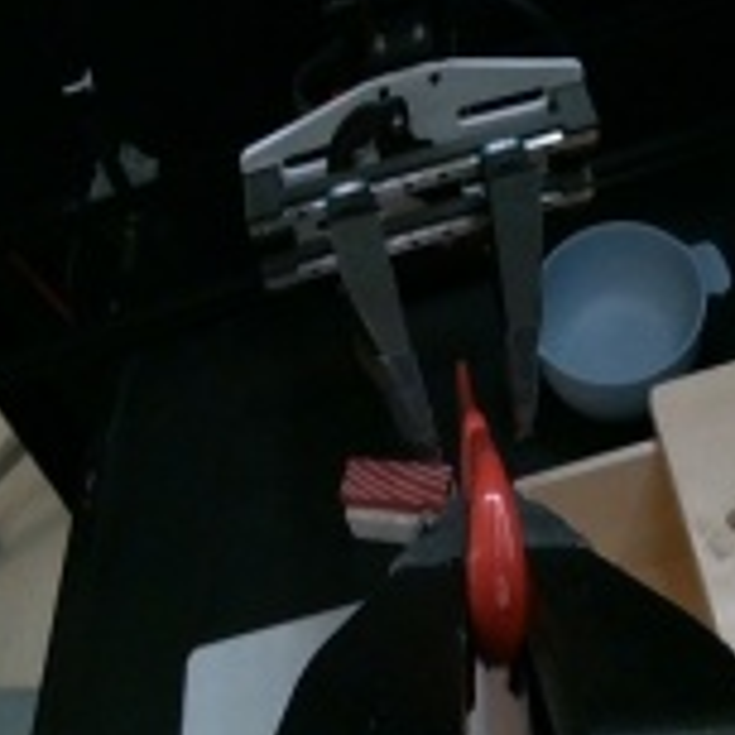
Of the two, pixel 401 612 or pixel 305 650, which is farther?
pixel 305 650

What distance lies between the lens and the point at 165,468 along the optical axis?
630mm

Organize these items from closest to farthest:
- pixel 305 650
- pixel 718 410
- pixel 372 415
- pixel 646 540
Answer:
pixel 718 410, pixel 646 540, pixel 305 650, pixel 372 415

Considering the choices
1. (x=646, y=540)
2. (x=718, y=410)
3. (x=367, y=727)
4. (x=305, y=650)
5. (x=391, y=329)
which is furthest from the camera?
(x=305, y=650)

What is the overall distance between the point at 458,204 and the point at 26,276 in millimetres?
695

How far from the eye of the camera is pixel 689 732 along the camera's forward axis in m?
0.069

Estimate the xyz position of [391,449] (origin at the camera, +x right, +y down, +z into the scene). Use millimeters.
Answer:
(19, 47, 577)

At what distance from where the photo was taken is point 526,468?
53.1 cm

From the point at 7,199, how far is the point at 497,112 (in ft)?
2.325

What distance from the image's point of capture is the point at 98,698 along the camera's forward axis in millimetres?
525

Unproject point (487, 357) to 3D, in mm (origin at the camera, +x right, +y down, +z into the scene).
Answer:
(97, -6, 601)

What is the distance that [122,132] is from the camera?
0.805m

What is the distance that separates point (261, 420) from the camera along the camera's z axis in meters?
0.631

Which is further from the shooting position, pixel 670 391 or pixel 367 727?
pixel 670 391

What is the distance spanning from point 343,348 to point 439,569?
0.548 meters

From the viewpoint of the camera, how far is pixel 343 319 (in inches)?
26.41

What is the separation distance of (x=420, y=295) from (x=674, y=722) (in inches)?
23.52

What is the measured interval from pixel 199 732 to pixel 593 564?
440 mm

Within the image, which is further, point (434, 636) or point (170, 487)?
point (170, 487)

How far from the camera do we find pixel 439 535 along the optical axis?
11.6 cm

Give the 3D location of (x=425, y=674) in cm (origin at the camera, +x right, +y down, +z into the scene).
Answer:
(0.6, 2.6, 8.2)

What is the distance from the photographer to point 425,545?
0.112 m

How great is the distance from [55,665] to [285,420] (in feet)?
0.703
